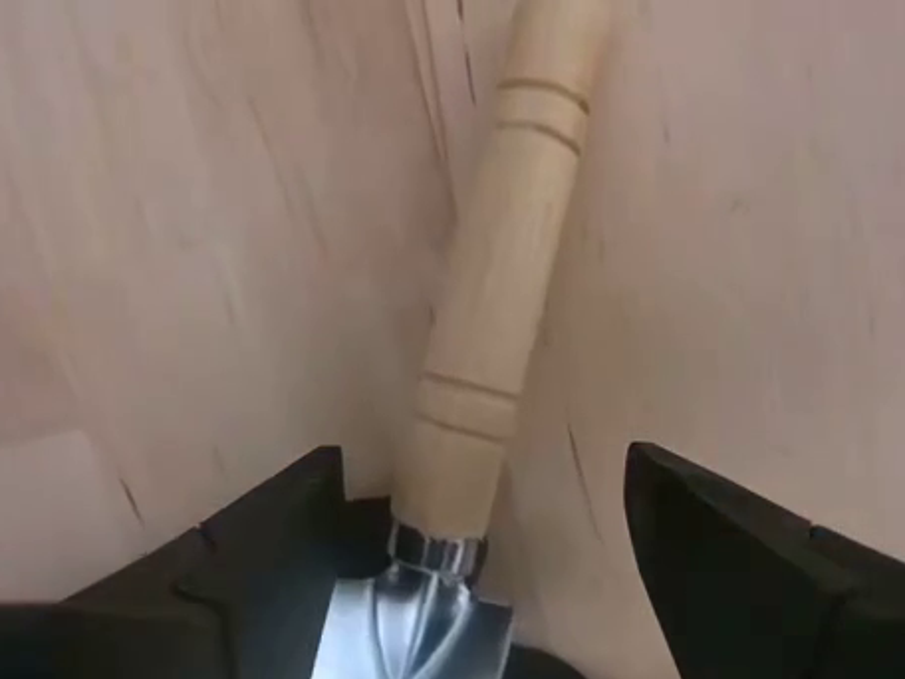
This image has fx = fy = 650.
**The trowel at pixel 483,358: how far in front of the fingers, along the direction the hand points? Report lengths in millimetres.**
About 7 mm.

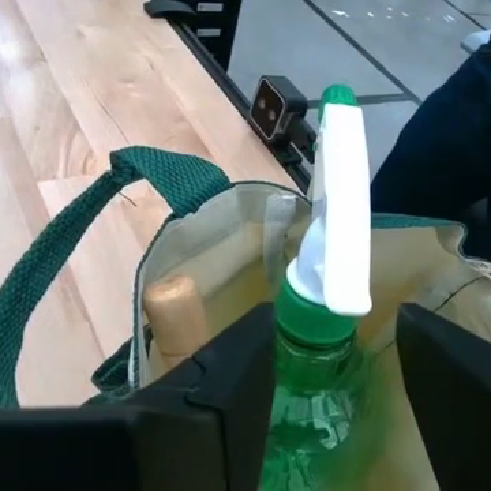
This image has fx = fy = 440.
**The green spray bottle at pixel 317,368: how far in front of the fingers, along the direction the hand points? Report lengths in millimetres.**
About 16 mm.

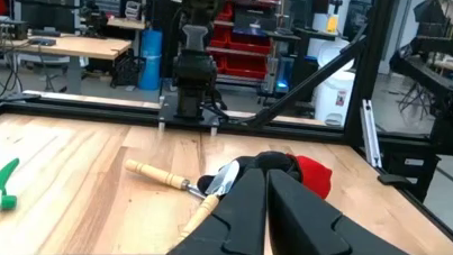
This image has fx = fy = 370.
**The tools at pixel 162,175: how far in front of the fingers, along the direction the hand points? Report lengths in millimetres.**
About 367 mm.

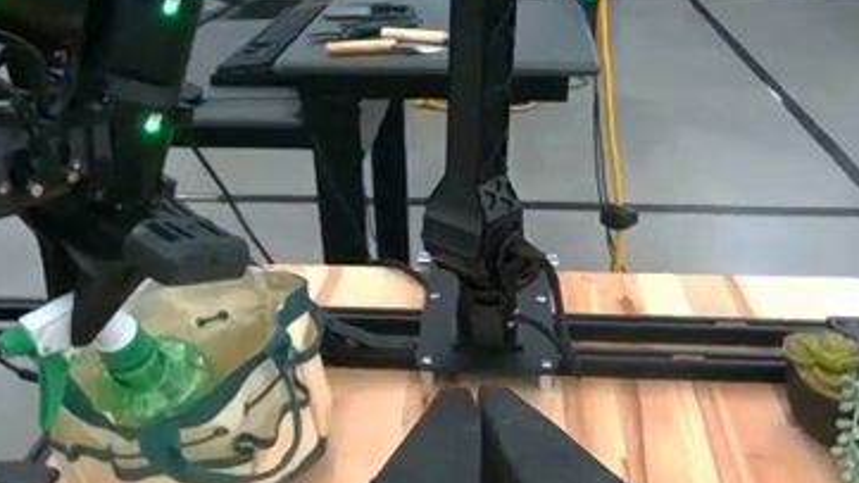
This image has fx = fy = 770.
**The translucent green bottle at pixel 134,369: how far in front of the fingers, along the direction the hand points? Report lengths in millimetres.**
About 338 mm.

